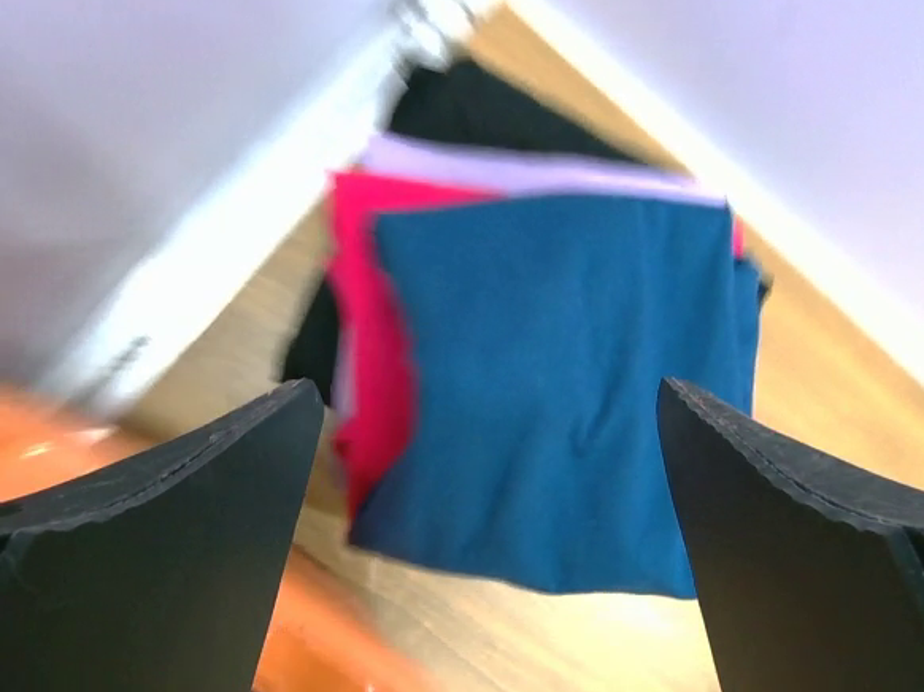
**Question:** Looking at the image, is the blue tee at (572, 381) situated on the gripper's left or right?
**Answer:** right

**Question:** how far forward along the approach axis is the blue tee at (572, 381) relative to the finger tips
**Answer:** 10.0 cm

